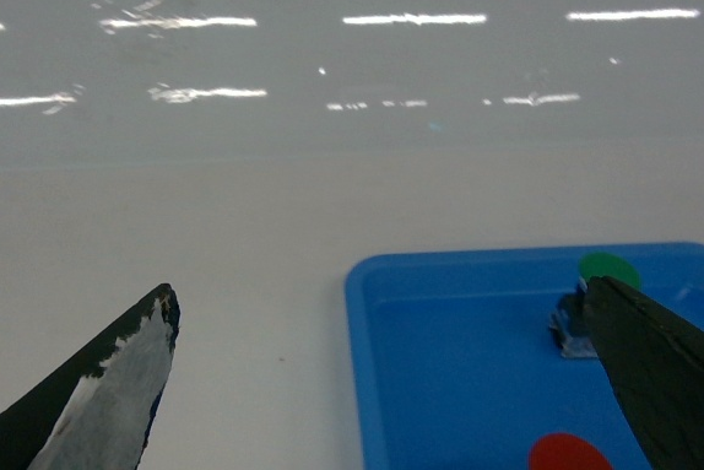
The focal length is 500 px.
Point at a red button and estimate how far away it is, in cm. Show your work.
Location: (559, 450)
Edge pixels: (530, 451), (597, 451)
Size in the image = 597 - 530 = 67 px
Real size ≈ 3.1 cm
Depth = focal length × real size / size in the image = 500 × 3.1 / 67 = 23.1 cm
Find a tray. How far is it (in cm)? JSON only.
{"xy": [464, 378], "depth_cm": 33.9}
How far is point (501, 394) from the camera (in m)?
0.329
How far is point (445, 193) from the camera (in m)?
0.531
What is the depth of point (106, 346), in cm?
7.8
